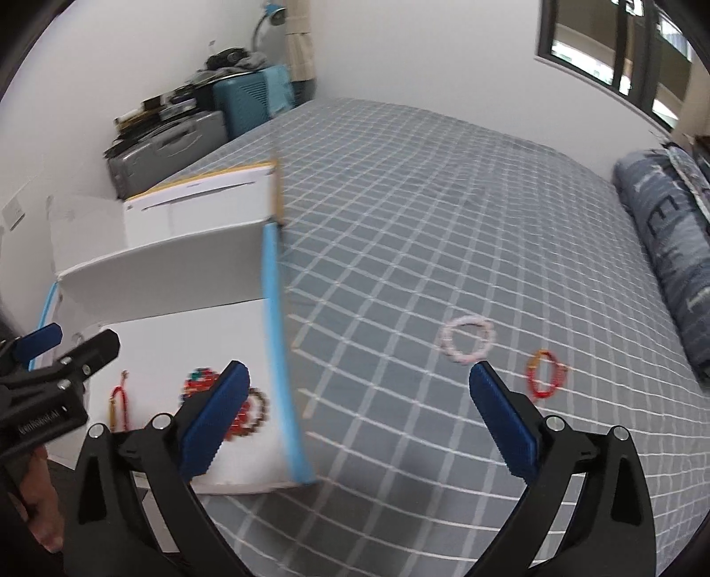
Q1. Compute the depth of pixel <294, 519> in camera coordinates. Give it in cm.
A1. 17.4 centimeters or so.

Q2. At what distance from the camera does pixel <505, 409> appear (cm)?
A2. It's about 7.5 centimeters away.

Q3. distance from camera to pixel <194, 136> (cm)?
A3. About 69.8 centimeters.

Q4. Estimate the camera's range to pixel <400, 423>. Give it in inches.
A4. Somewhere near 9.6 inches.

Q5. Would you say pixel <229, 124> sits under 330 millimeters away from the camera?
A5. No.

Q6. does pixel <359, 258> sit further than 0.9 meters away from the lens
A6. No.

